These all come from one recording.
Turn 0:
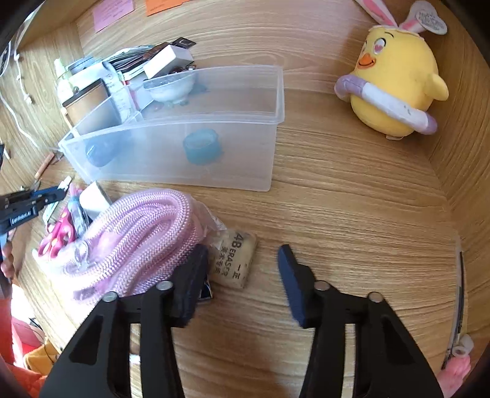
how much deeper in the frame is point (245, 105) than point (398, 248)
5.2 in.
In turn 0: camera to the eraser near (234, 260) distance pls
4.9 in.
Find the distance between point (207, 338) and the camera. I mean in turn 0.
3.9 in.
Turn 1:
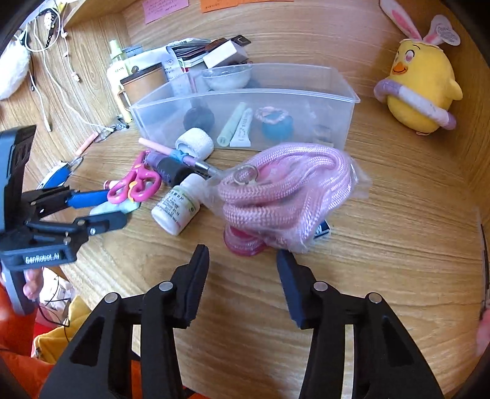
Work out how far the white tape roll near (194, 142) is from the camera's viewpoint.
7.3 in.
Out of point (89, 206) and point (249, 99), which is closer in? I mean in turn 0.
Point (89, 206).
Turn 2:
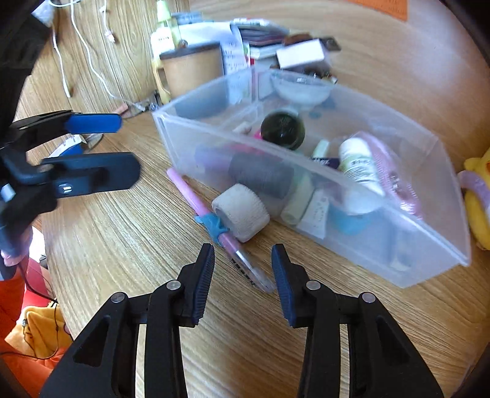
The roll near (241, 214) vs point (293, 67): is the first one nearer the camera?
Yes.
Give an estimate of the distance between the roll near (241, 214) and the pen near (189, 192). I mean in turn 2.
2.1 in.
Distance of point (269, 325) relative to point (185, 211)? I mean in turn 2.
4.7 in.
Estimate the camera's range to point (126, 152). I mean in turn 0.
5.8 in.
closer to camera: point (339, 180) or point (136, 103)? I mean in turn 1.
Point (339, 180).
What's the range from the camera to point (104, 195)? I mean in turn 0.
5.8 in.
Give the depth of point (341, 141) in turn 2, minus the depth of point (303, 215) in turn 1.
4.2 in.
